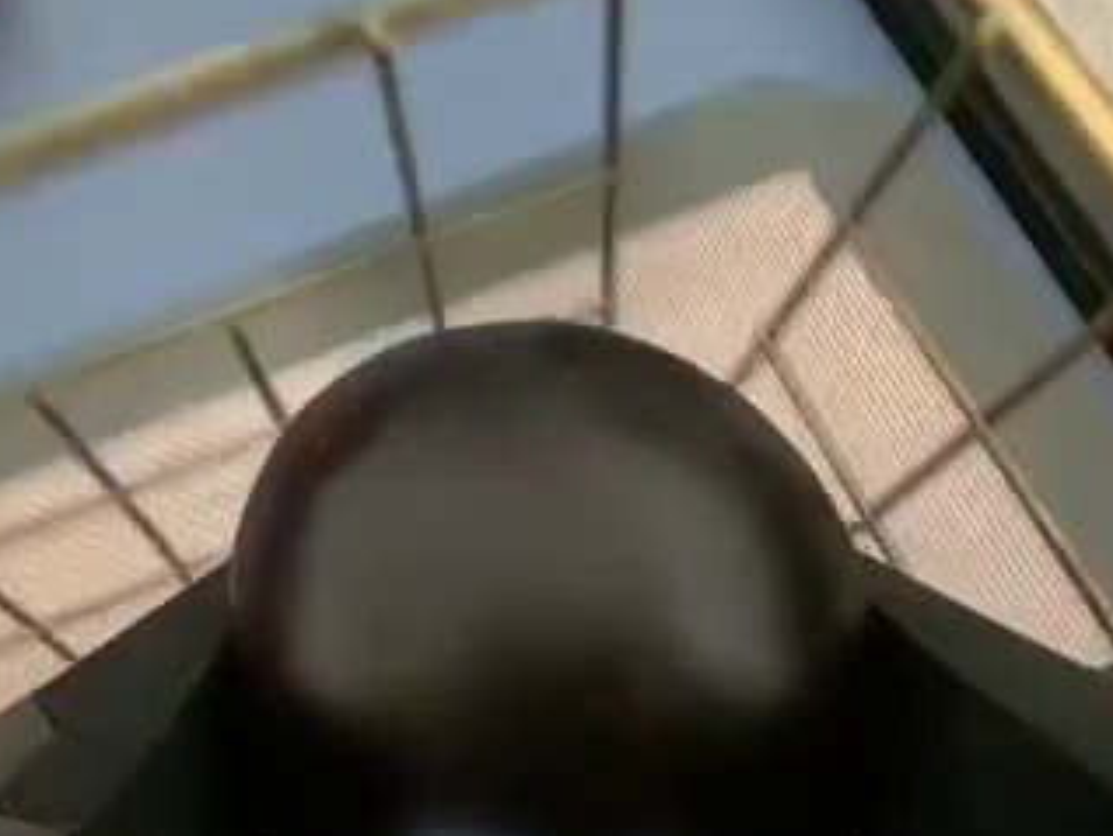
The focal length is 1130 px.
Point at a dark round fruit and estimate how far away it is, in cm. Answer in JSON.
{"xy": [544, 606], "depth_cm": 7.5}
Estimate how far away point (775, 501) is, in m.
0.08
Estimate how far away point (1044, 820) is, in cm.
6.7
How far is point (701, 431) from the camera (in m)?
0.08
